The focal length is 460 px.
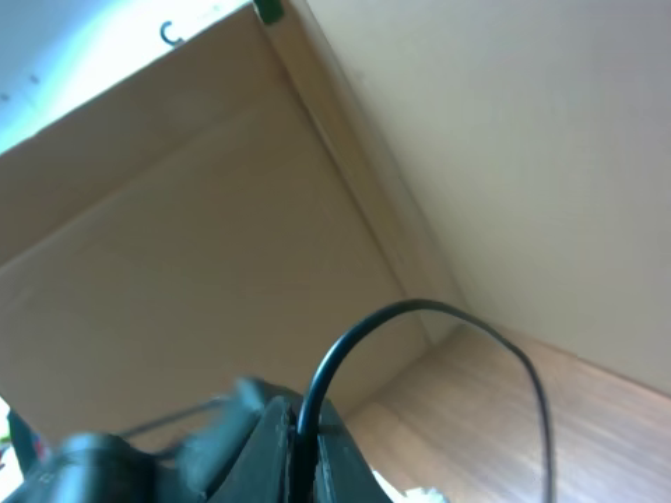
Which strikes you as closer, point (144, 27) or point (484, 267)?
point (484, 267)

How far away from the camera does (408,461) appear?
29.98 inches

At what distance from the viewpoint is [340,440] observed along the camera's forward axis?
7.1cm

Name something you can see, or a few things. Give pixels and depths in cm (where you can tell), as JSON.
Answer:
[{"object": "cardboard wall", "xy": [169, 238], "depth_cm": 76.3}, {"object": "black cable", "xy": [344, 350]}]

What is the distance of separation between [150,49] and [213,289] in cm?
166.6

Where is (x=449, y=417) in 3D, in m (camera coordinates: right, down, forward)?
(0.196, 0.288, 0.801)

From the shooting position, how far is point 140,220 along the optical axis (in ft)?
2.433

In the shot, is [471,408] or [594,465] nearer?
[594,465]

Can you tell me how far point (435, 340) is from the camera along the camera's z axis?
983 millimetres

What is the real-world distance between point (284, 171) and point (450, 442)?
54.1 cm

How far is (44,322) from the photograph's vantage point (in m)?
0.712

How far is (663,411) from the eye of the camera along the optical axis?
2.089 feet

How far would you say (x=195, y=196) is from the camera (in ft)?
2.515

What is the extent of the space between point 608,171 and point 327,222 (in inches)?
18.57

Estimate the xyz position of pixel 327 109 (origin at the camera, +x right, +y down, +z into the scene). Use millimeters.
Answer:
(-15, -256, 819)

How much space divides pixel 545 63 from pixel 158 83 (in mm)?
564

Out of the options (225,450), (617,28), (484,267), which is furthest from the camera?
(484,267)

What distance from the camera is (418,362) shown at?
37.72 inches
